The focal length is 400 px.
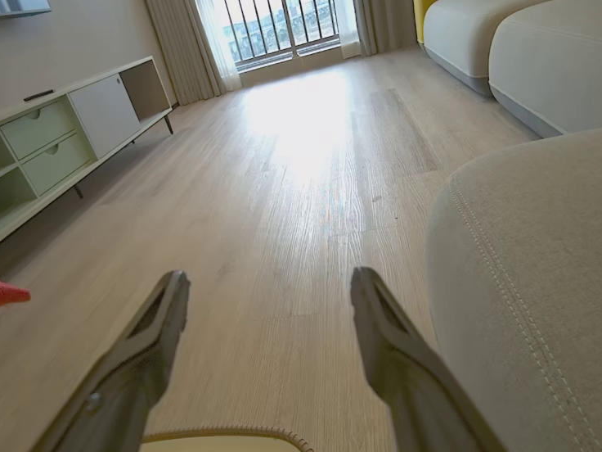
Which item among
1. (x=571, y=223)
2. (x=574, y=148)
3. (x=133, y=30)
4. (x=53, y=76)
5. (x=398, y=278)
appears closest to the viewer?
(x=571, y=223)

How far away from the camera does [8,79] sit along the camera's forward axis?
1.80 m

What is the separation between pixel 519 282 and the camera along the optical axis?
320 millimetres

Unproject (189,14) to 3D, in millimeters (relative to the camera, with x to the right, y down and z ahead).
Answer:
(-909, -1725, 3165)

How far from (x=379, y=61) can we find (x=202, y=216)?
2055 mm

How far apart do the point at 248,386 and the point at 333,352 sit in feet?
0.54

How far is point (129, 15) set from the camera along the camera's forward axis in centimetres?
292.7

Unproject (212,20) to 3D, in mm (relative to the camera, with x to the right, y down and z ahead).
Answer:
(-751, -1736, 3311)

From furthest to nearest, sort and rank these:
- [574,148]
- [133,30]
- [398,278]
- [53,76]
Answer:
[133,30], [53,76], [398,278], [574,148]

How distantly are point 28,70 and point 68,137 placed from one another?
64.6 centimetres

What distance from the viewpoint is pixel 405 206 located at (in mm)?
1123

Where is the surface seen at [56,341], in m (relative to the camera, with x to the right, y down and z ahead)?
(-0.620, 0.295, 0.973)

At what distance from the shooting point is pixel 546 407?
0.831 ft

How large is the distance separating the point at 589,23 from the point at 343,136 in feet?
3.09

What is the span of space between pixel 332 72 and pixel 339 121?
1276mm

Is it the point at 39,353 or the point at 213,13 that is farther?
the point at 213,13

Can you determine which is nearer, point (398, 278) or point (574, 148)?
point (574, 148)

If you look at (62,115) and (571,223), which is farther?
(62,115)

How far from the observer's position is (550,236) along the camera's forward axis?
0.33 m

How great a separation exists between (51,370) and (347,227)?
80.1 cm

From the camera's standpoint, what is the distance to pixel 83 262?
131.9 centimetres

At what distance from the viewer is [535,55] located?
1.10 m

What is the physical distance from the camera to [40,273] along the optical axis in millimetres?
1333
